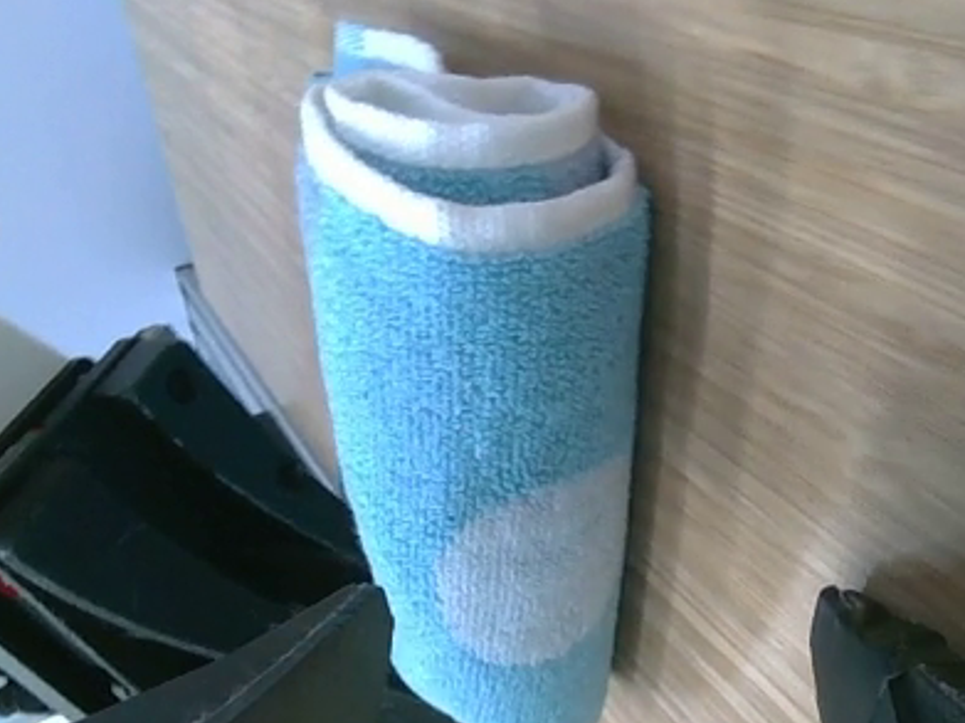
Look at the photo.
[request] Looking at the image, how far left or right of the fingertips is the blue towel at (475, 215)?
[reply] 1.7 centimeters to the left
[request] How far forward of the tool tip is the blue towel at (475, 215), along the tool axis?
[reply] 3.6 centimeters
